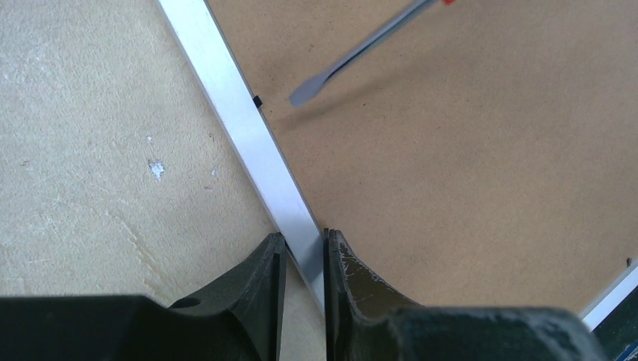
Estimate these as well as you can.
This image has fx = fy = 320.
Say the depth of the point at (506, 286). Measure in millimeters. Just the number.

201

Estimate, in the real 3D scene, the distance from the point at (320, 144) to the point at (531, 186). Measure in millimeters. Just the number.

145

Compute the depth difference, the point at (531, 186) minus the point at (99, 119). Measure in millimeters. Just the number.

78

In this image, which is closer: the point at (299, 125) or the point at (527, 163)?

point at (299, 125)

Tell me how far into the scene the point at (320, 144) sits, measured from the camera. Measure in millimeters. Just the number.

150

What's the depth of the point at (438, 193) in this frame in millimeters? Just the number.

177

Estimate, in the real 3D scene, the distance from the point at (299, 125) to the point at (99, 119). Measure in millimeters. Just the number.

79

